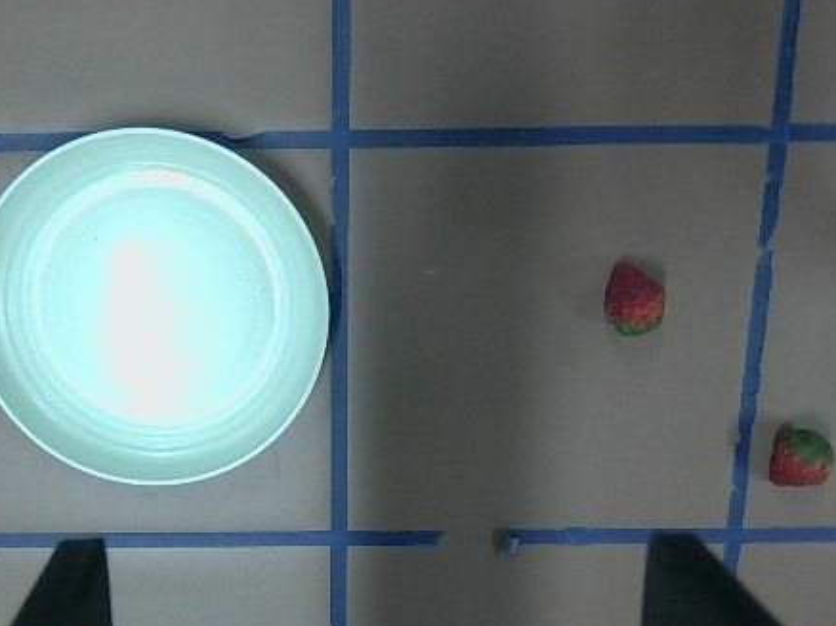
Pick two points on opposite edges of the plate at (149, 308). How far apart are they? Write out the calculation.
True span: about 19.8 cm
Opposite edges: (147, 128), (147, 483)
Apparent span = 483 - 128 = 355 px
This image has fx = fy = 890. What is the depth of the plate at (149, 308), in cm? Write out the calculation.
Depth = focal length * true span / apparent span = 890 * 19.8 / 355 = 49.6 cm
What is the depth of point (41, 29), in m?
0.47
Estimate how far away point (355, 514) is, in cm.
53.3
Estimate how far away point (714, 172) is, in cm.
48.7
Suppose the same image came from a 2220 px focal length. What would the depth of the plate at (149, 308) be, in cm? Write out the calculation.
Depth = focal length * true span / apparent span = 2220 * 19.8 / 355 = 123.8 cm
